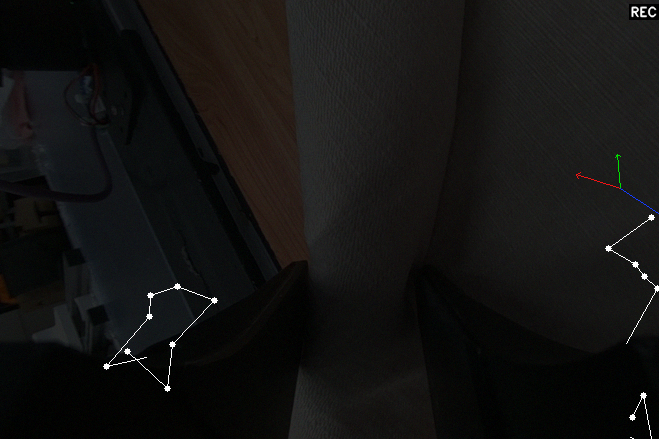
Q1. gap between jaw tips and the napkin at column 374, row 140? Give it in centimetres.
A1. The napkin at column 374, row 140 is located 5.4 cm from the end effector's fingertips.

